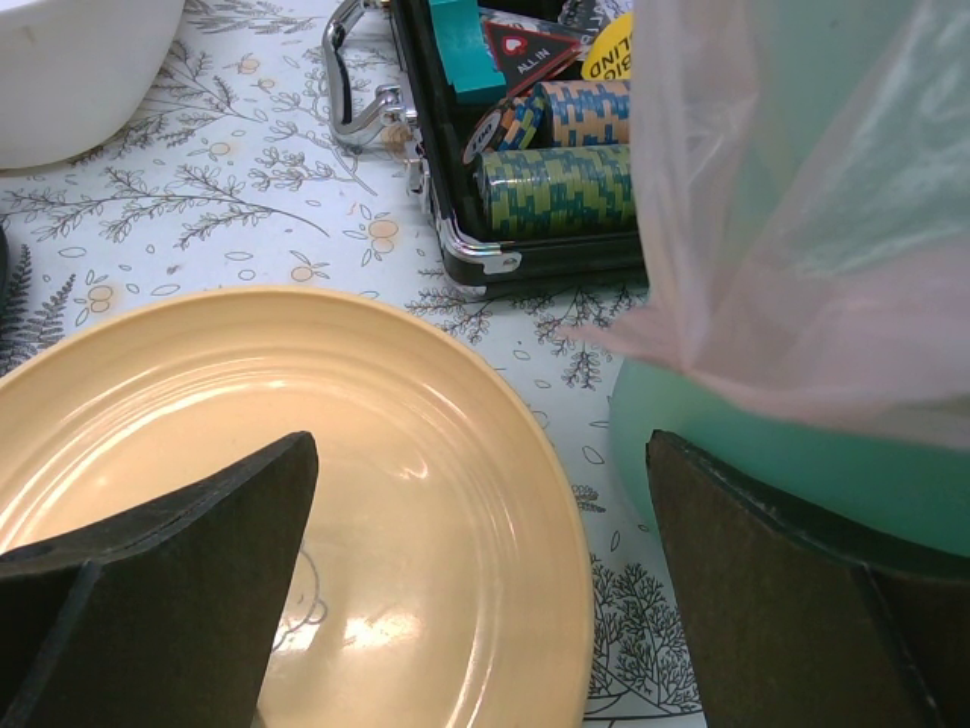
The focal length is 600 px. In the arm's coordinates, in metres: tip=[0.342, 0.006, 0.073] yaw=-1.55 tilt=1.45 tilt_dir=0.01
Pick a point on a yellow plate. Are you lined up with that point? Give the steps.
Yellow plate: pixel (440, 602)
Spot straight below the gripper: (466, 518)
Error right in the image: about -0.008 m
Error up in the image: about -0.026 m
Image right, in the arm's axes = (cos(yaw), sin(yaw)) = (cos(-1.55), sin(-1.55)) = (0.021, -1.000)
Image up, in the arm's axes = (-sin(yaw), cos(yaw)) = (1.000, 0.021)
Move = error right * image right + error up * image up = -0.008 * (0.021, -1.000) + (-0.026) * (1.000, 0.021) = (-0.026, 0.007) m
New position = tip + move = (0.342, 0.006) + (-0.026, 0.007) = (0.316, 0.013) m
Distance to move = sqrt((-0.026)^2 + 0.007^2) = 0.027 m
Lined up (within 0.02 m)? 0.027 >= 0.02, so no
